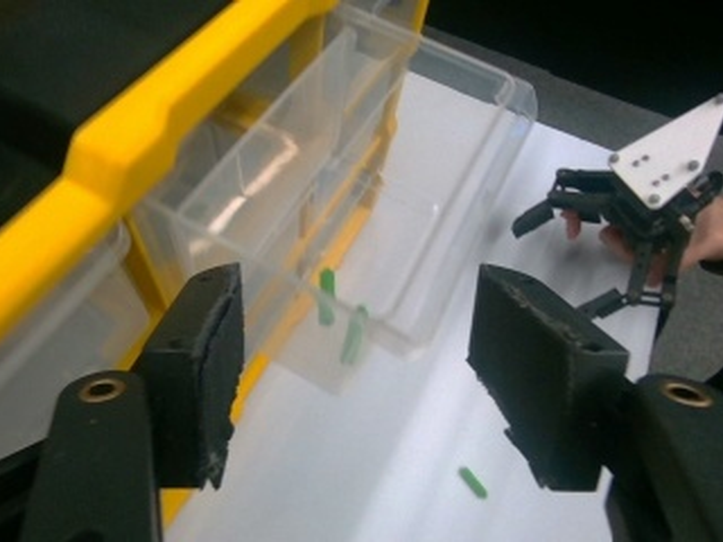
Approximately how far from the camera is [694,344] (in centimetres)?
133.9

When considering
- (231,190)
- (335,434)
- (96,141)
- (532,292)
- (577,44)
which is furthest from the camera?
(577,44)

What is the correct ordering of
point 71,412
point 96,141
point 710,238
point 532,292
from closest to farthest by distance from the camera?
1. point 71,412
2. point 532,292
3. point 96,141
4. point 710,238

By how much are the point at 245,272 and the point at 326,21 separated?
0.118m

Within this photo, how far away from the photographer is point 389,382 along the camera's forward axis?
43.0 centimetres

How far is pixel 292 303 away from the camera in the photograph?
0.141 m

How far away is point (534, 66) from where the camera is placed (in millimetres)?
1573

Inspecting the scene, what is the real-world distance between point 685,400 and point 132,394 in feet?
0.240

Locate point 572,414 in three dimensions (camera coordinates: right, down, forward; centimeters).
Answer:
(3.1, 2.1, 7.5)

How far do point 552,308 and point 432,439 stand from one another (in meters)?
0.353

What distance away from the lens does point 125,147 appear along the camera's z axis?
0.386ft

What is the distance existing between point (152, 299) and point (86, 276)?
62 mm

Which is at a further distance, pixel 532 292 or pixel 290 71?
pixel 290 71

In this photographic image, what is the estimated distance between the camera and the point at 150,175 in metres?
0.127

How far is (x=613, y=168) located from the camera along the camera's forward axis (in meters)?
0.387

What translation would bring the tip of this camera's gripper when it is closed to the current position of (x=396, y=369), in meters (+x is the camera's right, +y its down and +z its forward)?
(0.030, 0.080, 0.324)

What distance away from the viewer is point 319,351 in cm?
16.4

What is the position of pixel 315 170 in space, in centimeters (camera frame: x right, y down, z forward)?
(-2.3, -5.0, 24.1)

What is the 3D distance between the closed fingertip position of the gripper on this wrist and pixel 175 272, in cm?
7.9

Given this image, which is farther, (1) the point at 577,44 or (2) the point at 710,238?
(1) the point at 577,44

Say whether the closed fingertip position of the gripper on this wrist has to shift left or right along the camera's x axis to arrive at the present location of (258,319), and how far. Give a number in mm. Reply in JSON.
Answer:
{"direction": "left", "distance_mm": 35}

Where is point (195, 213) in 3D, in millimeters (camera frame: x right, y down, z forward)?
(-52, -18, 149)

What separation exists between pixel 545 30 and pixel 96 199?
1.602 m

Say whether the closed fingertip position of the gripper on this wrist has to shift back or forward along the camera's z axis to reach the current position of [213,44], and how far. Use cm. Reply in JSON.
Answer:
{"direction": "forward", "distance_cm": 3.0}

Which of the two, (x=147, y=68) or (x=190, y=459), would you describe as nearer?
(x=190, y=459)

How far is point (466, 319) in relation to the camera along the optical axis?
47.4 centimetres
